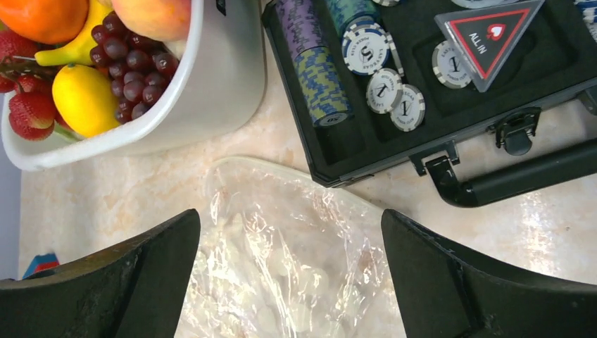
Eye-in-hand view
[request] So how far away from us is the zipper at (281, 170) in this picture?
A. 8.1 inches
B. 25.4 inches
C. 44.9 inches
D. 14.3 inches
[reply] D
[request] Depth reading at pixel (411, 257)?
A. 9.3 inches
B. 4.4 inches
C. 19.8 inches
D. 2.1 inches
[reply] B
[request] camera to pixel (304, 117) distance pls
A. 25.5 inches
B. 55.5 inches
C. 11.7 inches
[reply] C
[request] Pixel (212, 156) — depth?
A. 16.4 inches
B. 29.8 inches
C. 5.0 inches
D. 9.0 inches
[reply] A
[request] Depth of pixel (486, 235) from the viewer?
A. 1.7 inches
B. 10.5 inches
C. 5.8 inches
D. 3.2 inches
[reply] B
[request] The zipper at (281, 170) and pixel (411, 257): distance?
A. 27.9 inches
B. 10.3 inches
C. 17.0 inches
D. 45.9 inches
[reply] B
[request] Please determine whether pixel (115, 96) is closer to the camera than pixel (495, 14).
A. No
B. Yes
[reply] A
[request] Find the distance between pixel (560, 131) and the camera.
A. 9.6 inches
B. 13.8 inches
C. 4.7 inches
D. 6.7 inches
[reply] A
